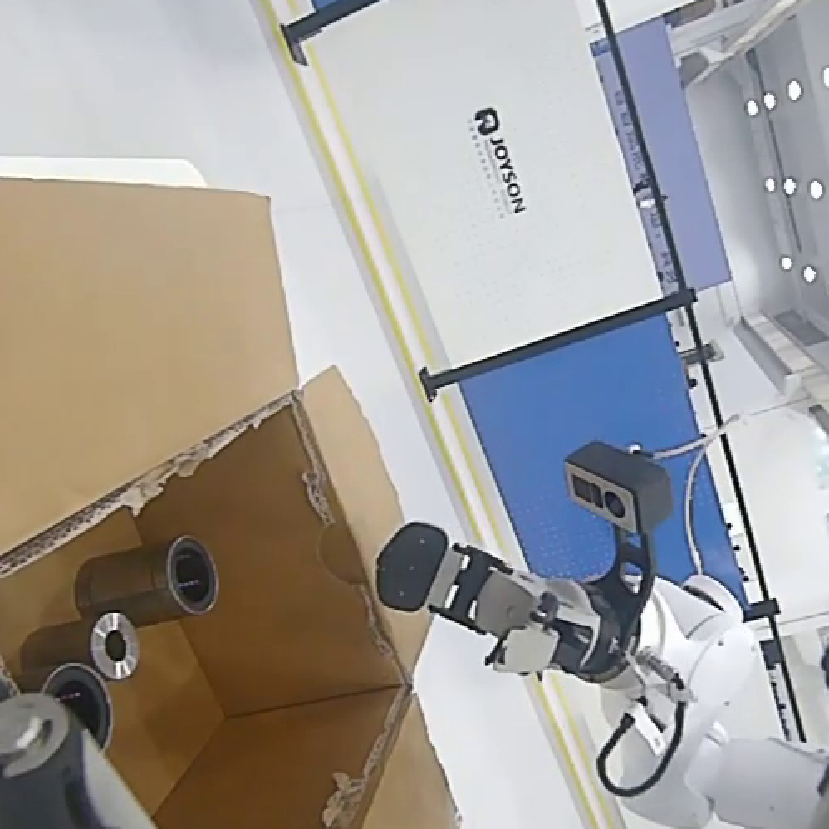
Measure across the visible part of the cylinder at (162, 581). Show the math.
True span ≈ 8.5 cm
Edge pixels: (77, 599), (217, 570)
Span in pixels = √((217 − 77)² + (599 − 570)²) = 143 px
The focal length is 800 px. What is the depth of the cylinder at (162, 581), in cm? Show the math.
Distance from the camera = focal length × true span ÷ span in pixels = 800 × 8.5 ÷ 143 = 47.6 cm
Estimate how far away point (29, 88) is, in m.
1.517
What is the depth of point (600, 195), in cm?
289.5
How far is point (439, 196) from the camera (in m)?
2.994
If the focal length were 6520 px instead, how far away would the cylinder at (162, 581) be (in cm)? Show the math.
Distance from the camera = focal length × true span ÷ span in pixels = 6520 × 8.5 ÷ 143 = 387.6 cm
